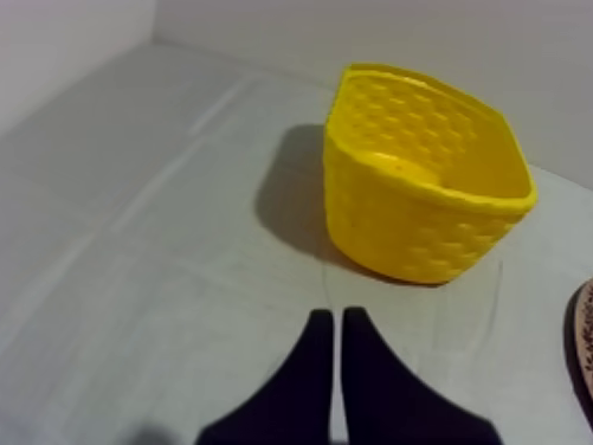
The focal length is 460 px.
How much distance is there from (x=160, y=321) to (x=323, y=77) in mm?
473

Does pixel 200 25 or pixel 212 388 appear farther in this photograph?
pixel 200 25

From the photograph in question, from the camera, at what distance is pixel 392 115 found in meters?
0.520

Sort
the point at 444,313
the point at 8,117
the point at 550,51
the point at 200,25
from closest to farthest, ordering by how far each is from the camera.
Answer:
the point at 444,313
the point at 8,117
the point at 550,51
the point at 200,25

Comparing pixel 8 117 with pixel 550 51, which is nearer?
pixel 8 117

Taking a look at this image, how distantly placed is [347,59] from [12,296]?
0.540 metres

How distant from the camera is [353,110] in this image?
49.8cm

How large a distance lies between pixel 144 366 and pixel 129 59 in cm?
50.1

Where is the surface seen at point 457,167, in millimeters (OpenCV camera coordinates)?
(188, -65, 513)

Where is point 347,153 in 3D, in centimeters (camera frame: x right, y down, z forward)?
(3.7, -5.1, 33.3)

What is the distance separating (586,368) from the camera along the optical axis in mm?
345

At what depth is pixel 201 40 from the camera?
67.8cm

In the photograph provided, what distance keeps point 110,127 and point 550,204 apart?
0.588 metres

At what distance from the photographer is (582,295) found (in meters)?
0.424

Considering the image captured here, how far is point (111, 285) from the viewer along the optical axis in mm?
335

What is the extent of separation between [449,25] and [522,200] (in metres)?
0.360

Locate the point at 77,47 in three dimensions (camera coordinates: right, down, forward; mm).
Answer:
(-291, -227, 521)

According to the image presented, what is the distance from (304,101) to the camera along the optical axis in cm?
62.5

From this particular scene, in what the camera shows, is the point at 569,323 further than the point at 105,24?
No

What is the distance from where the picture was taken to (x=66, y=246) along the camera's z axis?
1.156 ft

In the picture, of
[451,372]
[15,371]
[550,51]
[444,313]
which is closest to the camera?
[15,371]

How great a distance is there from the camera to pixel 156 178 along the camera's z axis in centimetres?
44.3

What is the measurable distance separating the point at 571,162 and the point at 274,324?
56.3 cm
